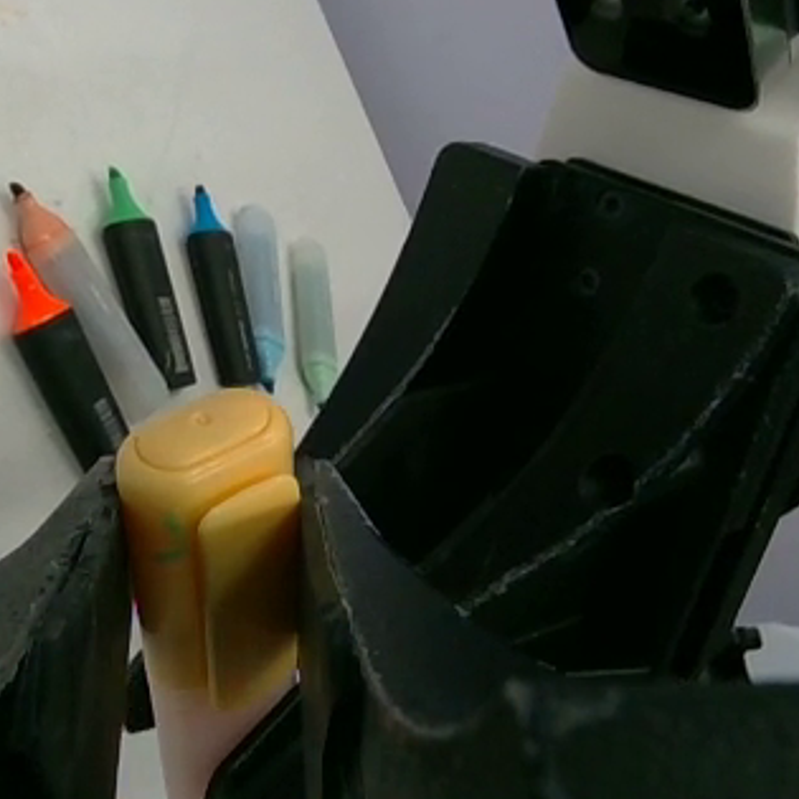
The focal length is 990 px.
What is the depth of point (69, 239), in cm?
38.0
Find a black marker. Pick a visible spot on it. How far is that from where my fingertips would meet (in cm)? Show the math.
Where the fingertips would meet: pixel (232, 475), depth ≈ 14.8 cm
Black marker: pixel (133, 242), depth ≈ 41.0 cm
Ahead = object depth − fingertip depth = 41.0 − 14.8 = 26.2 cm
Right of the fingertips ≈ -5.6 cm
Down from the fingertips ≈ -5.3 cm
Straight-line distance = √(ahead² + right² + down²) = √(26.2² + (-5.6)² + (-5.3)²) = 27.3 cm
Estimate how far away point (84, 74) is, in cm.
44.7
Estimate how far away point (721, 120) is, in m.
0.173
